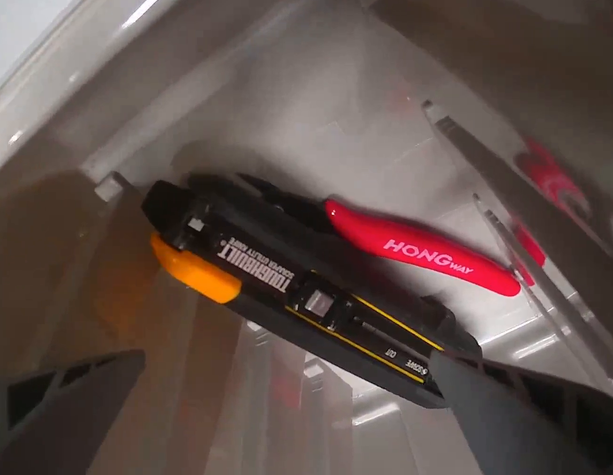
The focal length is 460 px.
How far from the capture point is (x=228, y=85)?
0.147m

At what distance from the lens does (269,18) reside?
135mm

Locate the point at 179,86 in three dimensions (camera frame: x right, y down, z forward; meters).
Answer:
(-0.041, -0.050, 0.146)

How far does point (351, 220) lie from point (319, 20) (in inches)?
2.85

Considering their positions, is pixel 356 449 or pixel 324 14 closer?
pixel 324 14

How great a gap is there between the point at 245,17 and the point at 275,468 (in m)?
0.163

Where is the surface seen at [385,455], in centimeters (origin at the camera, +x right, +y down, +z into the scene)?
(3.7, 10.0, 20.6)

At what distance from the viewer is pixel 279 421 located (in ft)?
0.629

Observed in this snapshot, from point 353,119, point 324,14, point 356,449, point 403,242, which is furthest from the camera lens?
point 356,449

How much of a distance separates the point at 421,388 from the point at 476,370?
0.101 m

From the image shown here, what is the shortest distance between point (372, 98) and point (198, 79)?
58 mm

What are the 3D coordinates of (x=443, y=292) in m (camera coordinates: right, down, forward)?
(0.063, 0.025, 0.208)

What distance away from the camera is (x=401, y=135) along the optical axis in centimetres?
16.1

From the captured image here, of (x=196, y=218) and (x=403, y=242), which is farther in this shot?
(x=403, y=242)

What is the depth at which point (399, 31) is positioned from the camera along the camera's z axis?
0.451ft

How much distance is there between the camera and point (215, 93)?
0.149 m

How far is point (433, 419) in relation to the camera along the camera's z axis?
207 mm

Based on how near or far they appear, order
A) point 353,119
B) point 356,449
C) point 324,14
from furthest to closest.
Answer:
point 356,449 → point 353,119 → point 324,14

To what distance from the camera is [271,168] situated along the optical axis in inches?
6.58

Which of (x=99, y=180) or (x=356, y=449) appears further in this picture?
(x=356, y=449)

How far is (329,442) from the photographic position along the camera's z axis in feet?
0.680

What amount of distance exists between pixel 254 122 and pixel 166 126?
0.031 m

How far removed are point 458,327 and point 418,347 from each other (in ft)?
0.124
